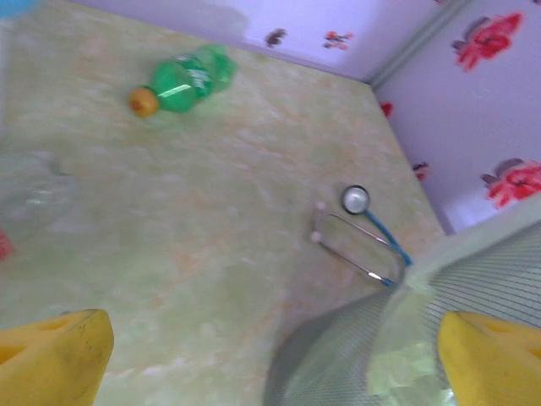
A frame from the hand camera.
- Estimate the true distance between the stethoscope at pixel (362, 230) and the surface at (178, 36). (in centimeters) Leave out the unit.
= 40.1
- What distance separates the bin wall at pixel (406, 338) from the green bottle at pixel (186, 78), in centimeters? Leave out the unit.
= 33.8
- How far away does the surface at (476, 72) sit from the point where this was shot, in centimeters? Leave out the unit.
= 63.8
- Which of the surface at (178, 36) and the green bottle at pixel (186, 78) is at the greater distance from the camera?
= surface at (178, 36)
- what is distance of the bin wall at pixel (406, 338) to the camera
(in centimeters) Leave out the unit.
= 18.3
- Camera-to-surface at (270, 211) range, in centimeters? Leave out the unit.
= 43.0
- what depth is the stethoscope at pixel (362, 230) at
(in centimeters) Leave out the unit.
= 50.4
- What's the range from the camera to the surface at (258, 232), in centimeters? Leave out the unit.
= 40.3
